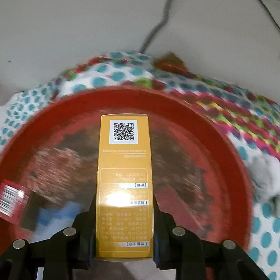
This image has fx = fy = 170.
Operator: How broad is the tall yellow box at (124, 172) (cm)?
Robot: Something like 3.1 centimeters.
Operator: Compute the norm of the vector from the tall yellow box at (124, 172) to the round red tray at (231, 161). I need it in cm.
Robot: I'd say 16.3 centimeters.
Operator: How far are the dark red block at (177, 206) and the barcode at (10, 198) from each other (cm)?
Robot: Around 18.0 centimeters, point to point.
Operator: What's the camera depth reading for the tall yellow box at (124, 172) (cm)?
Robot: It's about 9.4 centimeters away.
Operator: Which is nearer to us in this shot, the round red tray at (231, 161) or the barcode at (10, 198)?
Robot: The barcode, by the look of it.
